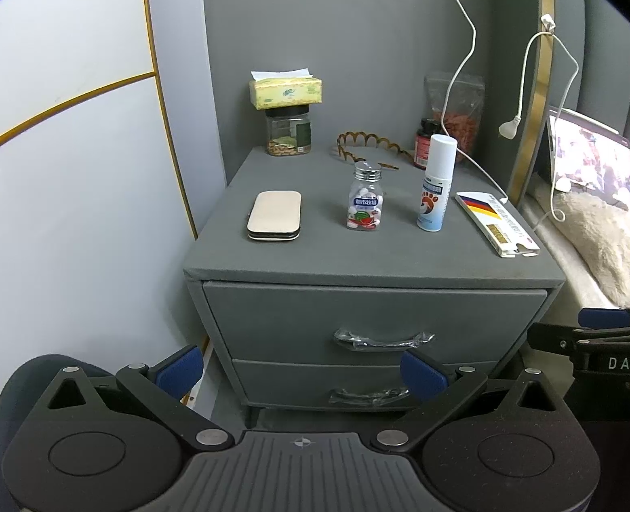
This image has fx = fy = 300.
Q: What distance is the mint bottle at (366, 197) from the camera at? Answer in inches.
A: 14.3 in or so.
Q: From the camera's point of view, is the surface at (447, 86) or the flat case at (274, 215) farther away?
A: The surface at (447, 86) is further away.
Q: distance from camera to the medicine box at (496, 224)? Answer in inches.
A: 15.4 in, roughly.
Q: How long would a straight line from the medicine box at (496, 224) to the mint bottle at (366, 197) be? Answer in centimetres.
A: About 20.5 cm.
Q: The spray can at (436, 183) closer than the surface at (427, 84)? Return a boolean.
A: True
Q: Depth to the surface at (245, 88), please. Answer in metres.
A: 0.604 m from the camera.
